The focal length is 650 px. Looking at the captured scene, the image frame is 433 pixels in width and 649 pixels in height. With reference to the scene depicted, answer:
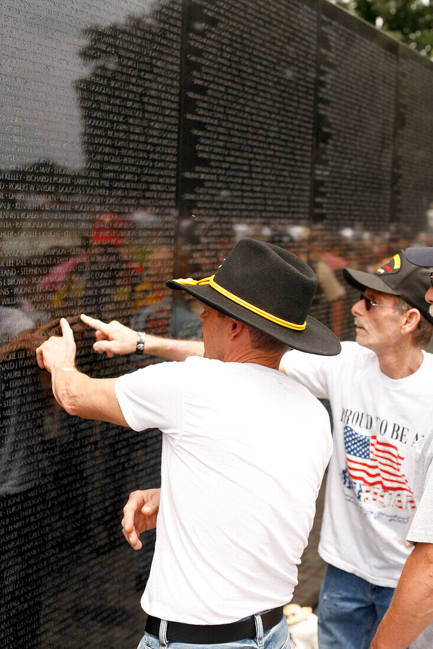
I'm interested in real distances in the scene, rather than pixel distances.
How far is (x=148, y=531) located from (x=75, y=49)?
2087mm

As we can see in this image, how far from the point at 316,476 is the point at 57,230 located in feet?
4.24

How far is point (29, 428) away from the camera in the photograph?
7.79 ft

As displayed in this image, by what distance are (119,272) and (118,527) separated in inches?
43.6

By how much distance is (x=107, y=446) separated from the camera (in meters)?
2.75

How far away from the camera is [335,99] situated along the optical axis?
421 centimetres

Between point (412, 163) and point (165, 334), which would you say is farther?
point (412, 163)

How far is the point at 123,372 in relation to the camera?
9.23 feet

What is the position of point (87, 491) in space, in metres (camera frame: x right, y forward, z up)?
(-0.53, 2.66, -0.69)

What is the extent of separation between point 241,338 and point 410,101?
4126 mm

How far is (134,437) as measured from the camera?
9.57 ft

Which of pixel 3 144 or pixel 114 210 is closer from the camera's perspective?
pixel 3 144

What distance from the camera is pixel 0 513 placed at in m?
2.27

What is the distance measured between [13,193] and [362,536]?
1.99 meters

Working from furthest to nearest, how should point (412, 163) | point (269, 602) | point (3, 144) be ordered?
point (412, 163) → point (3, 144) → point (269, 602)

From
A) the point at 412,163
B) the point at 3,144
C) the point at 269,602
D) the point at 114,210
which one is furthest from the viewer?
the point at 412,163

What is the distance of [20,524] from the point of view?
2354 mm

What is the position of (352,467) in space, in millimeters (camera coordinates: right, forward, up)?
(586, 2791, -618)

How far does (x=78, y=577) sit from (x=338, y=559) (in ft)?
3.65

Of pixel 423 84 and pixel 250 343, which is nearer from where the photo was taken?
pixel 250 343

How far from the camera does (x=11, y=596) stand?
7.68ft

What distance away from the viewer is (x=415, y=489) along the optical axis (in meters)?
2.05

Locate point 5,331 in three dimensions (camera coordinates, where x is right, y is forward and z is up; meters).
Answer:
(-0.73, 2.25, -0.02)
